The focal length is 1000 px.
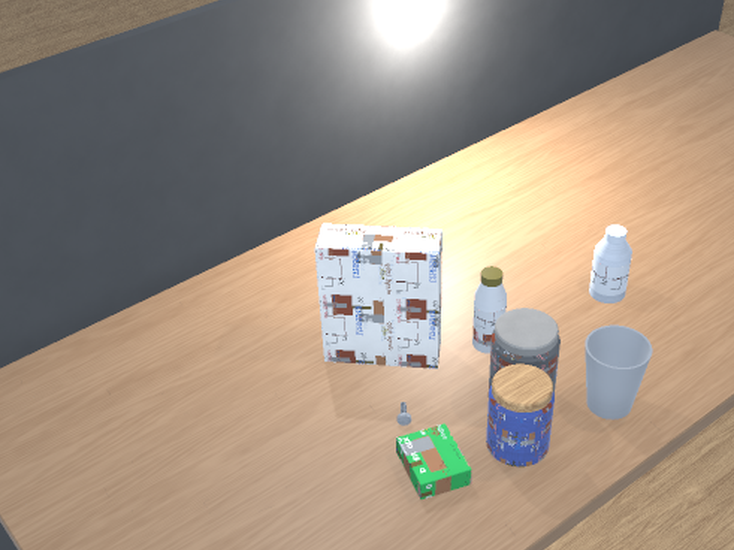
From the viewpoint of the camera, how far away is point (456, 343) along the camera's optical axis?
145.6 cm

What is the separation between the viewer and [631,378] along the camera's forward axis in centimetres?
126.8

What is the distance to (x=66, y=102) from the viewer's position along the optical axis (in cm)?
131.8

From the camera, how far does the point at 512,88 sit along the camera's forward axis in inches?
74.21

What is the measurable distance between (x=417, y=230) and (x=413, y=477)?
32.3 cm

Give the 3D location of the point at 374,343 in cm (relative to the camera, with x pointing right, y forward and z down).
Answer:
(1.1, 139.9, 9.5)

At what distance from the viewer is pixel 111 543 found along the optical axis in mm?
1196

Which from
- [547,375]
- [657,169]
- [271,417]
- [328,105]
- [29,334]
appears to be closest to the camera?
[547,375]

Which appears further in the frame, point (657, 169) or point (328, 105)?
point (657, 169)

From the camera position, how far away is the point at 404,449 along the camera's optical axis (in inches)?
49.57

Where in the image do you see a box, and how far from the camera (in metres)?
(434, 461), 1.242 metres

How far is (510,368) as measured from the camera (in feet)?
4.091

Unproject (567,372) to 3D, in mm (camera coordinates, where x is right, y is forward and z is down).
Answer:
(280, 1399, 137)

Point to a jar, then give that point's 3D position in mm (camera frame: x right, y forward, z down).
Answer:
[519,414], at (184, 1207, 169)

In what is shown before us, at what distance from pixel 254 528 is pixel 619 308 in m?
0.647

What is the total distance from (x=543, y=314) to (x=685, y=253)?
422mm

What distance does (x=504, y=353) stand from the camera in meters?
1.270

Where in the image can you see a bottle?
(488, 307)

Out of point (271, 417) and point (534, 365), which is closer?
point (534, 365)

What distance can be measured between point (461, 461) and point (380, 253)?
0.284 m
